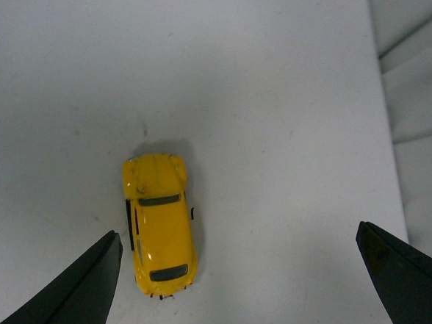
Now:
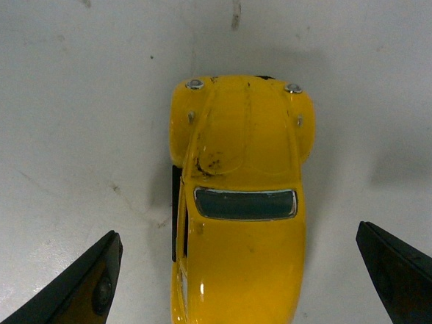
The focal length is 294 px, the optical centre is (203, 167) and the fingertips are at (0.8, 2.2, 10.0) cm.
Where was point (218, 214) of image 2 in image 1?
[149, 205]
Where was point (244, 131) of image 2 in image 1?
[154, 173]
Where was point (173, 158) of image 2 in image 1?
[125, 194]
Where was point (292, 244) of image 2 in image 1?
[181, 211]
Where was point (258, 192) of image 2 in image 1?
[164, 196]
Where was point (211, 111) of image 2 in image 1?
[140, 168]
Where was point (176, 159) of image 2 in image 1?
[127, 194]
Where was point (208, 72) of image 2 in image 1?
[136, 155]
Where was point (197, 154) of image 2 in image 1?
[136, 185]
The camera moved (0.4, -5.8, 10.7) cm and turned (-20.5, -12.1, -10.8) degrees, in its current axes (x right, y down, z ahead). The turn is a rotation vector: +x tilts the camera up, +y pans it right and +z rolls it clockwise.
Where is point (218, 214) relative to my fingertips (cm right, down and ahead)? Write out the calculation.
In image 1: (149, 205)
Lens distortion: small
With the camera's turn undone = (149, 205) rotated by (20.5, 12.1, 10.8) degrees = (215, 94)
Disparity in y = 94 - 214 = -120 px
Pixels from centre = 94 - 167 = -73 px
Depth = (focal length * move down - pixels from centre * move ahead) / disparity = (294 * (-5.8) - (-73) * 10.7) / (-120) = (-1705.2 - (-781.1)) / (-120) = -924.1 / (-120) = 7.7 cm
Right of the camera = (x - centre x) * depth / focal length = (218 - 203) * 7.7 / 294 = 0.4 cm
Down from the camera = (y - centre y) * depth / focal length = (214 - 167) * 7.7 / 294 = 1.2 cm
From the fingertips = (right, down, depth) - fingertips = (0.4, 1.2, 7.7) - (0.8, 2.2, 10.0) = (-0.4, -1.0, -2.3) cm
Between the fingers? no
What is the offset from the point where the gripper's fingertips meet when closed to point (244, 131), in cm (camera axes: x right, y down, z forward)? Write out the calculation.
In image 1: (154, 173)
Lens distortion: small
With the camera's turn undone = (154, 173) rotated by (20.5, 12.1, 10.8) degrees = (226, 61)
Disparity in y = 61 - 131 = -70 px
Pixels from centre = 61 - 167 = -106 px
Depth = (focal length * move down - pixels from centre * move ahead) / disparity = (294 * (-5.8) - (-106) * 10.7) / (-70) = (-1705.2 - (-1134.2)) / (-70) = -571 / (-70) = 8.2 cm
Right of the camera = (x - centre x) * depth / focal length = (244 - 203) * 8.2 / 294 = 1.1 cm
Down from the camera = (y - centre y) * depth / focal length = (131 - 167) * 8.2 / 294 = -1.0 cm
From the fingertips = (right, down, depth) - fingertips = (1.1, -1.0, 8.2) - (0.8, 2.2, 10.0) = (0.3, -3.2, -1.8) cm
Between the fingers? no
